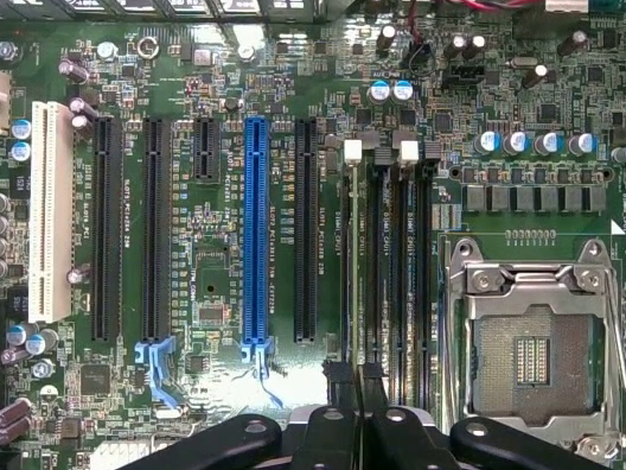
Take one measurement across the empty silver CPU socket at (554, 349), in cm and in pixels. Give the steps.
Physical size ≈ 7.5 cm
Edges: (446, 348), (624, 351)
Size in the image = sqrt((624 - 446)^2 + (351 - 348)^2) = 178 px
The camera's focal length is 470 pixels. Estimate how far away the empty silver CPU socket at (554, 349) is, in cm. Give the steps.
Distance = focal length * physical size / size in the image = 470 * 7.5 / 178 = 19.8 cm
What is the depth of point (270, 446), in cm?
9.0
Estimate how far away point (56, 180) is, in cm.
18.3
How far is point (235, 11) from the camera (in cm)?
19.0
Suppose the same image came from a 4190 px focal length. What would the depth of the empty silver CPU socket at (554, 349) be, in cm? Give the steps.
Distance = focal length * physical size / size in the image = 4190 * 7.5 / 178 = 176.5 cm
